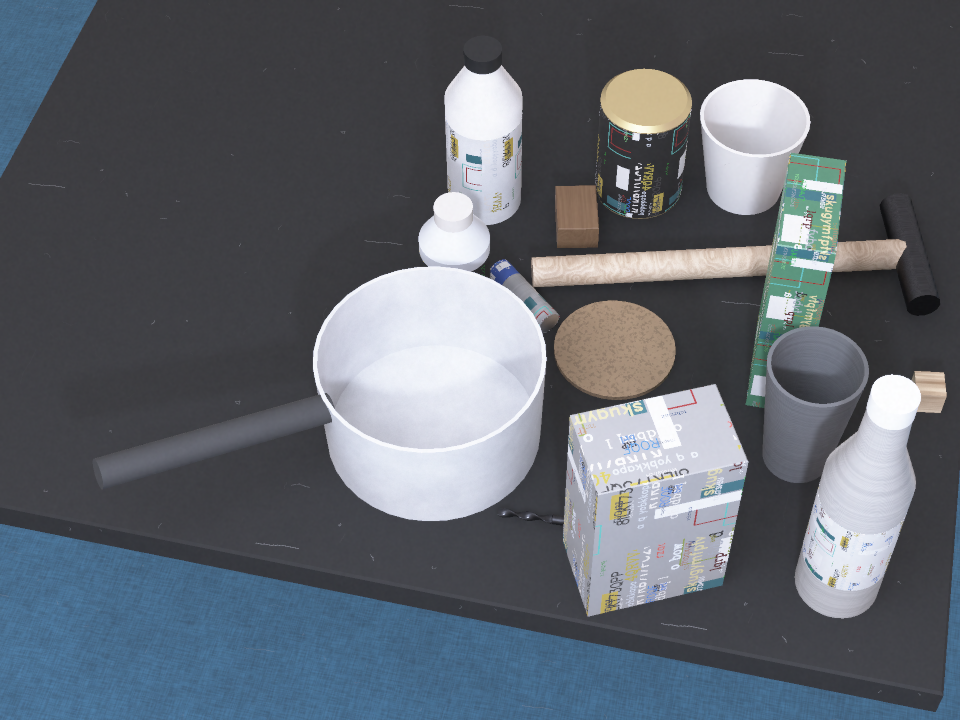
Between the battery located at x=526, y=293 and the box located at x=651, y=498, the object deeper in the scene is the battery.
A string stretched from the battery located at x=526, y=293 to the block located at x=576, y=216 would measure 9 centimetres.
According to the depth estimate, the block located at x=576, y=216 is 140 centimetres from the camera.
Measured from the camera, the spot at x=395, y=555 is 124 centimetres away.
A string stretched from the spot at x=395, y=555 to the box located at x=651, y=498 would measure 23 centimetres.
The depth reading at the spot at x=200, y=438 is 117 centimetres.
